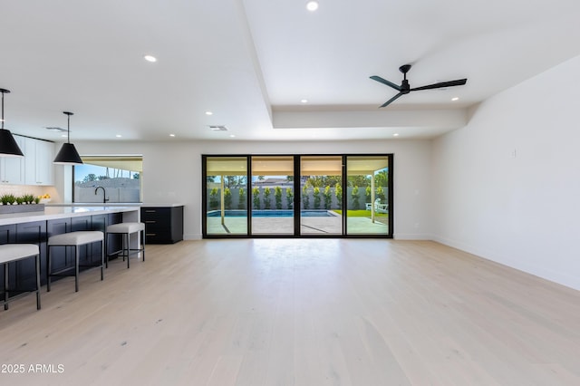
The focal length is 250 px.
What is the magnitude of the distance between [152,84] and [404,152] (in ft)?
18.0

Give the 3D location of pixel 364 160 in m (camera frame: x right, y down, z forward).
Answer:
(1.88, -0.81, 6.37)

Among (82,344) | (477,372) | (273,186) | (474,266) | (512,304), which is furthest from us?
(273,186)

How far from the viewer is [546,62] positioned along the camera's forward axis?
3199 mm

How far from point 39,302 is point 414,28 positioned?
4523 mm

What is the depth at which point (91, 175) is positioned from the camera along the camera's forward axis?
6.48 metres

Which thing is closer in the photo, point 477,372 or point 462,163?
point 477,372

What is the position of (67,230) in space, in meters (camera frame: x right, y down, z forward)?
(-3.04, 0.51, 3.46)

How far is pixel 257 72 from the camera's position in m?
2.99

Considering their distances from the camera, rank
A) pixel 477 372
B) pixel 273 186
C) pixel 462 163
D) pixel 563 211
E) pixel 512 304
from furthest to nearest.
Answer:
pixel 273 186 → pixel 462 163 → pixel 563 211 → pixel 512 304 → pixel 477 372

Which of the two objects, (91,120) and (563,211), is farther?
(91,120)

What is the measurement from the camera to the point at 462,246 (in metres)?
5.05

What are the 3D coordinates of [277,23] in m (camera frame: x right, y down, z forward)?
(-0.12, -1.60, 2.38)

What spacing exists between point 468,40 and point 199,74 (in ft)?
9.66

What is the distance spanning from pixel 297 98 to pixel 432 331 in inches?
146

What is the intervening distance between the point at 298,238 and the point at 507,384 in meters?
4.81

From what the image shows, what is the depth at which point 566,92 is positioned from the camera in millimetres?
3168

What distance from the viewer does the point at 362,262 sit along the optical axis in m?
4.15

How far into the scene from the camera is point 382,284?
3.12 metres

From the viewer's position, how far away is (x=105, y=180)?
6.49 metres

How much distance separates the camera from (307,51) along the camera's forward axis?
9.41 ft

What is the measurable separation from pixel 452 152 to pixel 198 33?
5.37m
